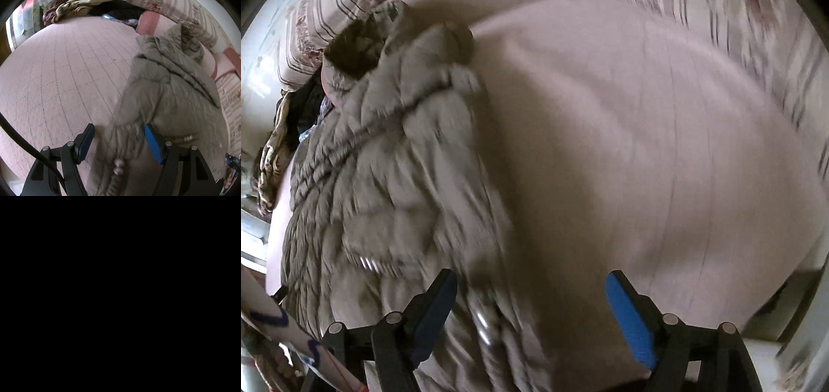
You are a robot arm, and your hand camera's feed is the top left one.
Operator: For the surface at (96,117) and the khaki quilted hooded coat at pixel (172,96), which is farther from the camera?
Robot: The khaki quilted hooded coat at pixel (172,96), by depth.
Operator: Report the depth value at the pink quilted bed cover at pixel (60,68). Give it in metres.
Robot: 0.155 metres, roughly.
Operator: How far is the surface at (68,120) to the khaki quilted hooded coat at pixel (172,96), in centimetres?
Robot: Approximately 18.3 centimetres.
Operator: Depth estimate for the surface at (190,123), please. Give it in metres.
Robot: Roughly 0.133 metres from the viewpoint.
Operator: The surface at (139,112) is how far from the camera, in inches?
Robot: Roughly 4.6 inches from the viewpoint.
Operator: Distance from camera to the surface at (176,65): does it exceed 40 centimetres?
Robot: No
